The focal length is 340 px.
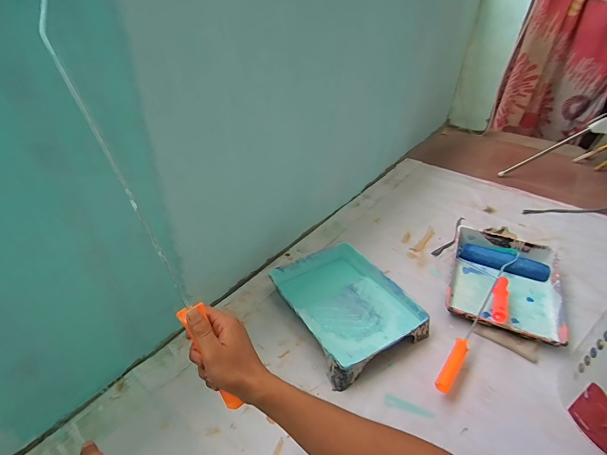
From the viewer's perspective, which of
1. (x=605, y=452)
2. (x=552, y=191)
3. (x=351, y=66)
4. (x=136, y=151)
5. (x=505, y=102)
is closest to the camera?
(x=136, y=151)

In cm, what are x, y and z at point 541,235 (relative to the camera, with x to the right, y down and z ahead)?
(78.6, 2.6, 110.7)

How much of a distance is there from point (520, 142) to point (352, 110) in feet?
3.616

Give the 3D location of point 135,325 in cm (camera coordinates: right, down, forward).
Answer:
(-33.8, 19.8, 67.5)

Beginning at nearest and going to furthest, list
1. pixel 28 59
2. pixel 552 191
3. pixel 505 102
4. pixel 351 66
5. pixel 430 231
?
1. pixel 28 59
2. pixel 351 66
3. pixel 430 231
4. pixel 552 191
5. pixel 505 102

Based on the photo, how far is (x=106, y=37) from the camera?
455mm

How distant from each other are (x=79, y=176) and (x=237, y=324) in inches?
13.33

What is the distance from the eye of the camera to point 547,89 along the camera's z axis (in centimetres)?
169.0

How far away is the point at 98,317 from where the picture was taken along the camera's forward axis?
2.048 ft

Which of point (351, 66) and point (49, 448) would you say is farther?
point (351, 66)

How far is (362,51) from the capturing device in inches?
39.95

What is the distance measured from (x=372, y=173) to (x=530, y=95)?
3.365 ft

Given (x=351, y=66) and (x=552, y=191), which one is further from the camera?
(x=552, y=191)

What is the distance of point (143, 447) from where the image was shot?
609mm

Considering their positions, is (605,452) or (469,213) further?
(469,213)

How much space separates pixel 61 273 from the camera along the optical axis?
1.821 ft

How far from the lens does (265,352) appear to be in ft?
2.566

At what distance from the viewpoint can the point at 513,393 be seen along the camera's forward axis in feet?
2.307

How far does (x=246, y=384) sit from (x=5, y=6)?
20.06 inches

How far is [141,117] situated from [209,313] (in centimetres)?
34.1

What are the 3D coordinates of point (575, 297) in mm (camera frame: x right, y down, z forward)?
(729, 188, 899)

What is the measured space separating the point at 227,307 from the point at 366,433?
0.579m

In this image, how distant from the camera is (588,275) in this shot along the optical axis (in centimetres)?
94.3
